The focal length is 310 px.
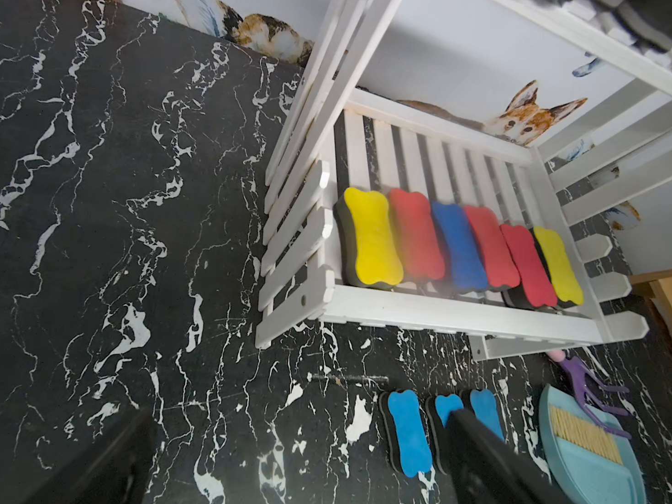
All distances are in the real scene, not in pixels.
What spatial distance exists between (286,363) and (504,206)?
275 millimetres

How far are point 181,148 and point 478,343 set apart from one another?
430 millimetres

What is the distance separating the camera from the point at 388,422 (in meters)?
0.33

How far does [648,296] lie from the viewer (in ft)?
2.08

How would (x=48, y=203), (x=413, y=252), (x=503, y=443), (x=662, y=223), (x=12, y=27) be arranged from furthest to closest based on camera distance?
(x=662, y=223)
(x=12, y=27)
(x=48, y=203)
(x=413, y=252)
(x=503, y=443)

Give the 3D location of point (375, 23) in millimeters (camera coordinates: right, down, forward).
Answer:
(19, -109, 160)

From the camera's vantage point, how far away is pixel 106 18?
1.218 ft

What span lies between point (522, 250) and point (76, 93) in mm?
485

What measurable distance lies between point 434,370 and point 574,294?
0.526 ft

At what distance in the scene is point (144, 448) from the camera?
8.8 cm

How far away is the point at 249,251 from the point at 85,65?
28.9 centimetres

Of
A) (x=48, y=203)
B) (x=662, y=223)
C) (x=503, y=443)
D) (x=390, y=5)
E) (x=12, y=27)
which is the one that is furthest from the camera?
(x=662, y=223)

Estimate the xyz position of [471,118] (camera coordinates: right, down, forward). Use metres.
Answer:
(0.268, -0.252, 0.656)

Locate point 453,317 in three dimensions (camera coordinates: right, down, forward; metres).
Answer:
(0.083, 0.045, 0.233)

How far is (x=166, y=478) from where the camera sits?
0.23 metres

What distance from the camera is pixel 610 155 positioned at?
1.077ft

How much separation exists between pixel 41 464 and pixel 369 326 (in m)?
0.31

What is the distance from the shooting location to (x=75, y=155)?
291 mm

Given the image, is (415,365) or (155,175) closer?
(155,175)

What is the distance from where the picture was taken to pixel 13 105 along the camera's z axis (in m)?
0.28

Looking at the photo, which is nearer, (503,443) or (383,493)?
(503,443)

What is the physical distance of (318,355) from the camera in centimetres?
32.5

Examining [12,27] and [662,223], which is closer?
[12,27]
